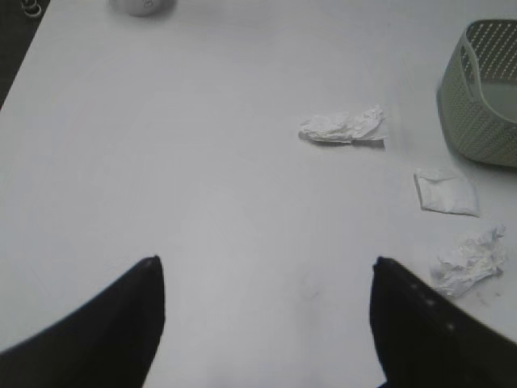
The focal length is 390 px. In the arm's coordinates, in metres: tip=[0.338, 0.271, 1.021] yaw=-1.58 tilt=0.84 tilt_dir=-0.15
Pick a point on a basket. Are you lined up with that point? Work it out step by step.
Basket: at (478, 89)
Where the gripper would land if lowered straight down: (216, 351)
Offset right in the picture ≈ 0.241 m
Offset up in the picture ≈ 0.240 m
Picture right, in the arm's axes = (cos(yaw), sin(yaw)) = (cos(-1.58), sin(-1.58)) = (-0.009, -1.000)
Picture up, in the arm's axes = (-sin(yaw), cos(yaw)) = (1.000, -0.009)
Move = offset right × picture right + offset up × picture up = 0.241 × (-0.009, -1.000) + 0.240 × (1.000, -0.009) = (0.238, -0.243) m
Goal = tip + move = (0.338, 0.271) + (0.238, -0.243) = (0.576, 0.028) m
Distance to move = √(0.238² + (-0.243)²) = 0.340 m
Lined up (within 0.02 m)? 0.340 ≥ 0.02, so no
